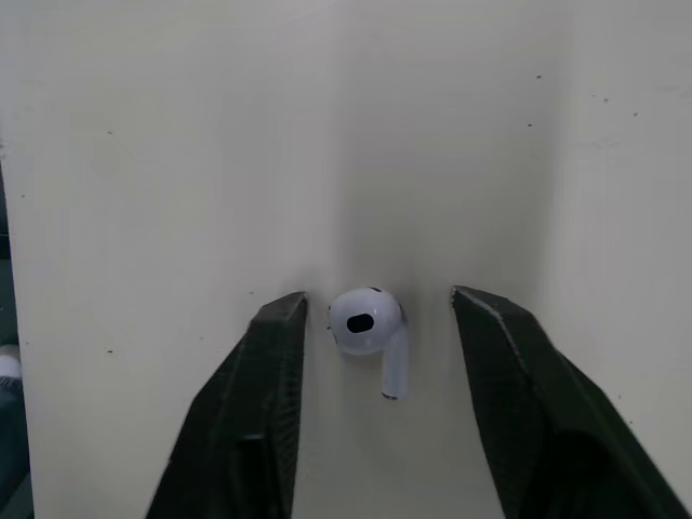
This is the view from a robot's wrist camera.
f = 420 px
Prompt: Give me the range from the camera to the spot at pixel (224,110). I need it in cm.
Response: around 9.5 cm

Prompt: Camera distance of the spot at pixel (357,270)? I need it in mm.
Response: around 102 mm

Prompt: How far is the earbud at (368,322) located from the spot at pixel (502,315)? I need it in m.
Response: around 0.031 m

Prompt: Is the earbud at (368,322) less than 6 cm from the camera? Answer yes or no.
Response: no

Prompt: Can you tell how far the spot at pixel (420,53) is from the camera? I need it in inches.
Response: around 3.6 in

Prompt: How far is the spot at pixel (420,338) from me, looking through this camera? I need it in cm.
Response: around 10.5 cm

